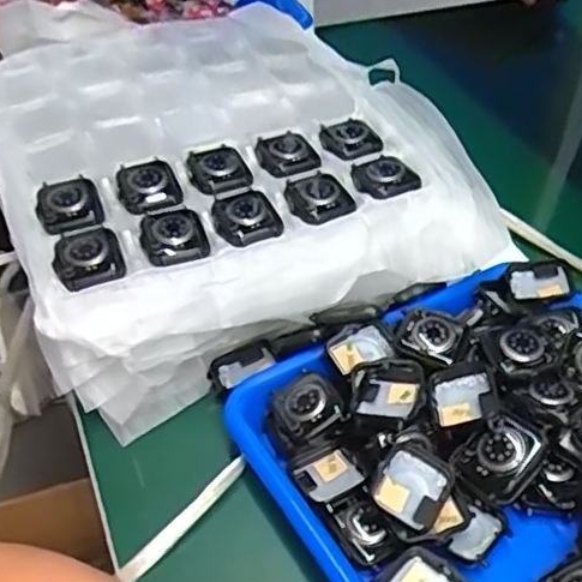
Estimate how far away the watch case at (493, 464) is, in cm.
37.6
